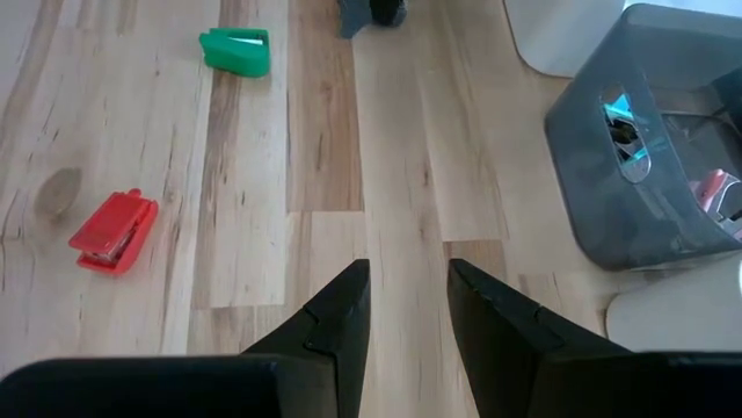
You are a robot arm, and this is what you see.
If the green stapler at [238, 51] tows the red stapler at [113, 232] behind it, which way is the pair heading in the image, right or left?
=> Right
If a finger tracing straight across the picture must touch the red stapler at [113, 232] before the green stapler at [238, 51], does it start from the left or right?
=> Left
